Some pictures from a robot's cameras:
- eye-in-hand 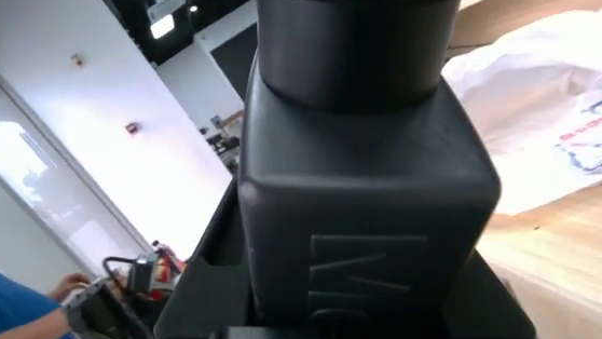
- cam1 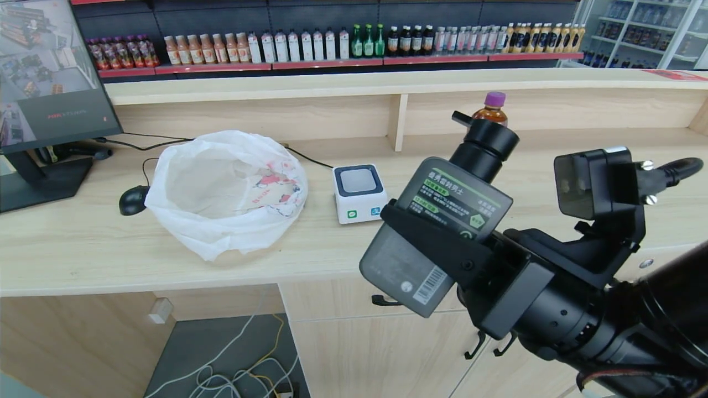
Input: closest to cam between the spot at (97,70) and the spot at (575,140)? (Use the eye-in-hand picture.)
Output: It looks like the spot at (575,140) is nearer.
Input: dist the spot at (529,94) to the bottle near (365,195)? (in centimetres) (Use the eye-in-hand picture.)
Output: Around 63 cm, point to point.
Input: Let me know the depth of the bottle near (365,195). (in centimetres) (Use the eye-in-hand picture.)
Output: Its depth is about 5 cm.
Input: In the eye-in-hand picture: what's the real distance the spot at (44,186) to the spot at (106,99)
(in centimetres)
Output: 107 cm or so.
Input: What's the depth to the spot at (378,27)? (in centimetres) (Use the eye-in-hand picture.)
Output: I'd estimate 5 cm.
